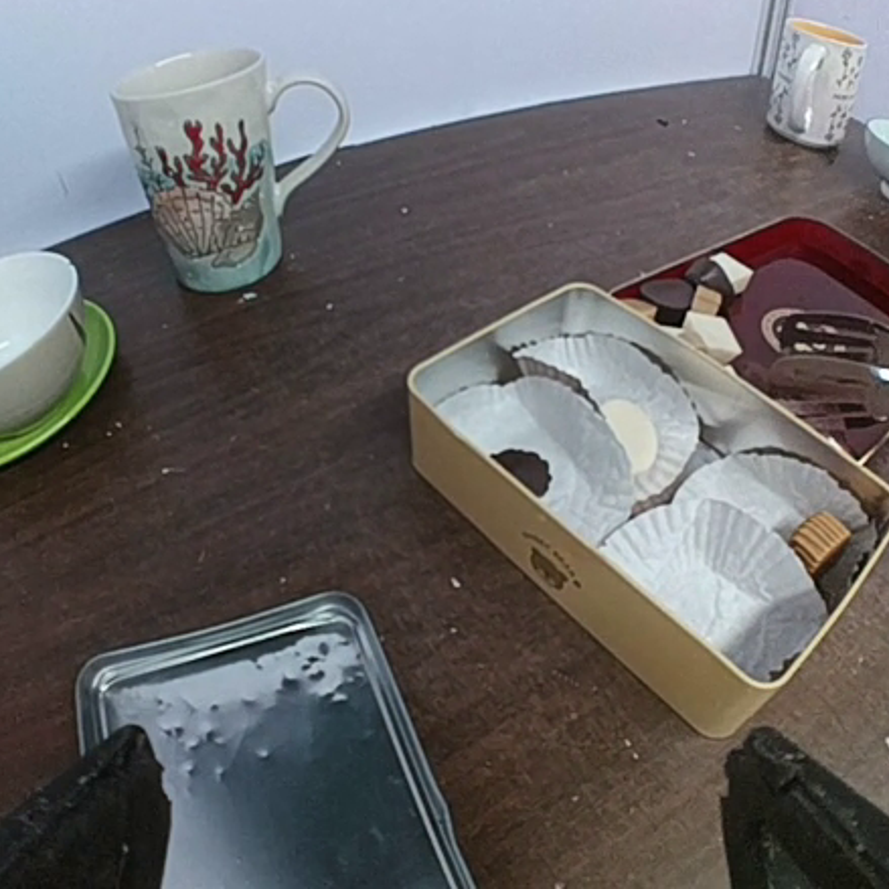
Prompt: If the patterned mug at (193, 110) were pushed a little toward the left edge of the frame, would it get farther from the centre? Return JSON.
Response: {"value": "yes"}

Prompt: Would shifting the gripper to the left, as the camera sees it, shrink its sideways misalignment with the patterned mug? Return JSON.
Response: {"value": "yes"}

